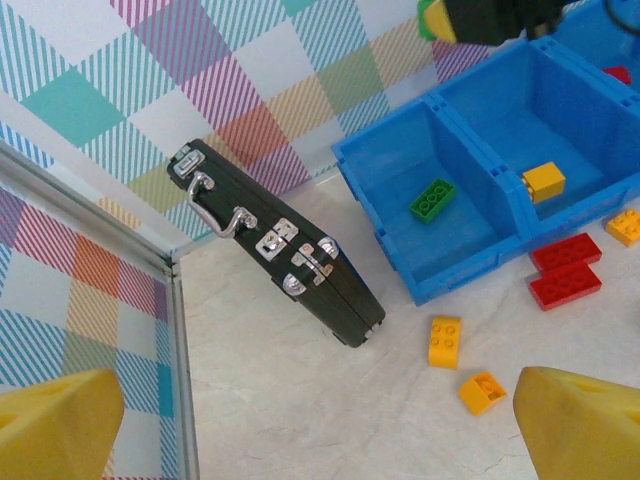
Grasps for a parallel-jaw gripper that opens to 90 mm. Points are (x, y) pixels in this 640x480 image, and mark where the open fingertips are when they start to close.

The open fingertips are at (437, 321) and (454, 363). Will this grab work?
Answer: No

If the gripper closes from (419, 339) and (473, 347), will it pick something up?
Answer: Yes

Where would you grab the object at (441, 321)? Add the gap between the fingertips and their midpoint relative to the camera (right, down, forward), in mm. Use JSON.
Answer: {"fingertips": [[423, 337], [469, 346]], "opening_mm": 54, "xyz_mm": [159, 122, 474]}

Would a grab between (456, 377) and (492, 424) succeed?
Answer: Yes

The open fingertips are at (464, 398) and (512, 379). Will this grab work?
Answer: No

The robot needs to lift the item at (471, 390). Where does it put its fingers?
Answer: [[465, 373], [500, 415]]

